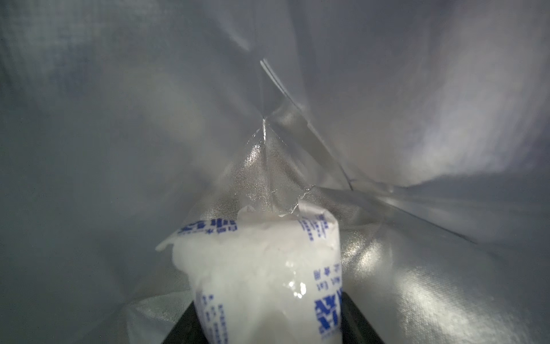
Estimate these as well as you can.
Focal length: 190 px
Range to the point at (x=410, y=294) (m)? Format: JSON

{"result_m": 0.208}

camera to the point at (x=408, y=265) distance pls
I need it in m. Format: JSON

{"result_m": 0.211}

For the log: distance between the point at (x=378, y=287) and the point at (x=496, y=269) (m)? Format: JSON

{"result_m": 0.132}

how far between the point at (x=133, y=321) and the point at (x=408, y=265)
I need it in m. Format: JSON

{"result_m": 0.304}

